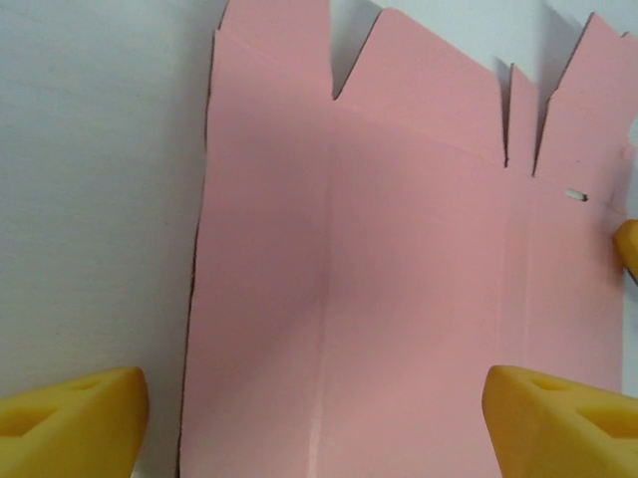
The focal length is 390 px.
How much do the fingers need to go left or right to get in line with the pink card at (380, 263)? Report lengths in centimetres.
right 1.9
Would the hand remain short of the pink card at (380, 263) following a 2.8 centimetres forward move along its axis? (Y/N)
Y.
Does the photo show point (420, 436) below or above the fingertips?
Below.
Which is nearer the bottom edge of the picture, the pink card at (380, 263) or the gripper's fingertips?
The gripper's fingertips.
